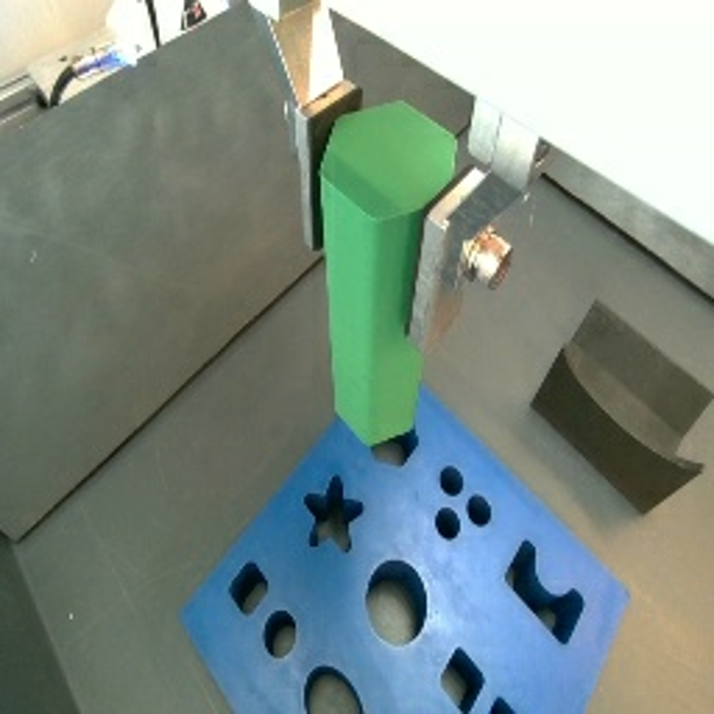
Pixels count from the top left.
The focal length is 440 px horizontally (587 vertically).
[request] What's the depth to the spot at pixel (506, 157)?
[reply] 10 centimetres
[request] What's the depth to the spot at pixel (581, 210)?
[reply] 55 centimetres
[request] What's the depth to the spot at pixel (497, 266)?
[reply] 12 centimetres
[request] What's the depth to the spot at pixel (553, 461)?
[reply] 41 centimetres
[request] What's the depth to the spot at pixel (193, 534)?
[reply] 38 centimetres
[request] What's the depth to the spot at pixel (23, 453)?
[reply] 36 centimetres
